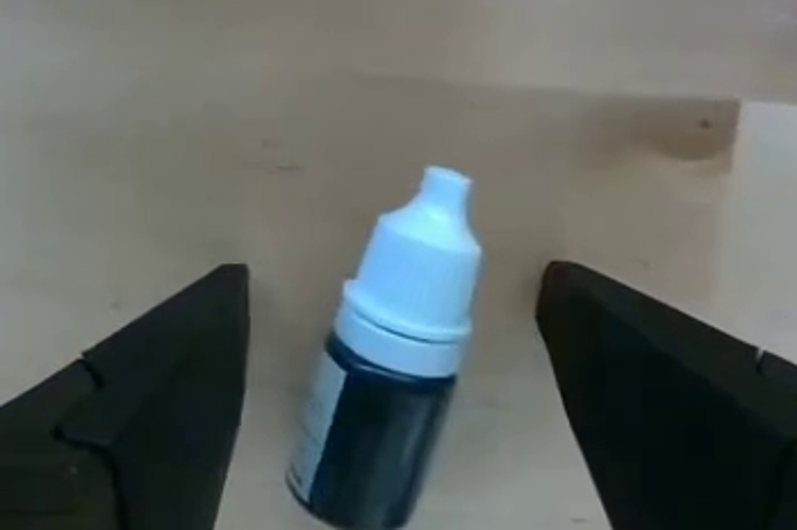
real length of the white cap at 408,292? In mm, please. 22 millimetres
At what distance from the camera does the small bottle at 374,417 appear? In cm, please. 9.4 centimetres
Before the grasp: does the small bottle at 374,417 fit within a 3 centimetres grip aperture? yes
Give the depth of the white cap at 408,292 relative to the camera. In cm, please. 9.2 centimetres
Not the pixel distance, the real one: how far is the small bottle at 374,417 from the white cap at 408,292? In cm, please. 1.7 centimetres
